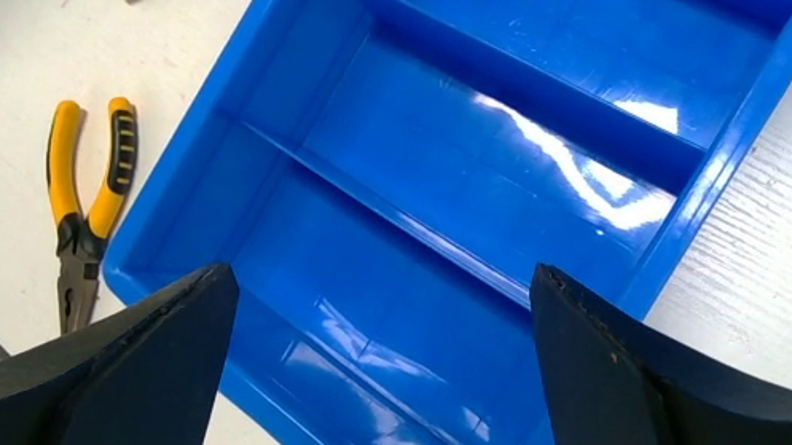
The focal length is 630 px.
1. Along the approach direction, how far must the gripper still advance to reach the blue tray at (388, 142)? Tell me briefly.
The approach-axis offset between the TCP and the blue tray at (388, 142) is 14.8 cm.
